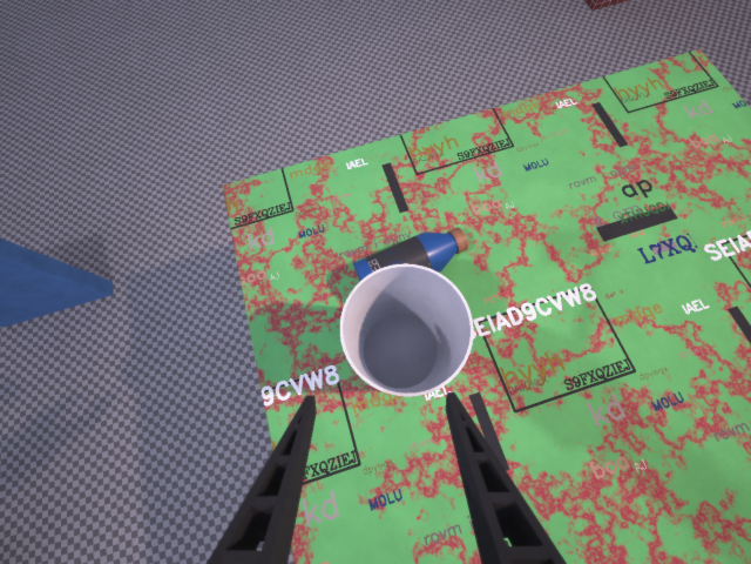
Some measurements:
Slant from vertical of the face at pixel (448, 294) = 1 deg
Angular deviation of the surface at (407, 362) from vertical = 90 deg
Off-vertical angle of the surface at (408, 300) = 1 deg
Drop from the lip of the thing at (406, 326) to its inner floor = 158 millimeters
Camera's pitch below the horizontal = 72 deg
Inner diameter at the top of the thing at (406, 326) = 93 millimeters
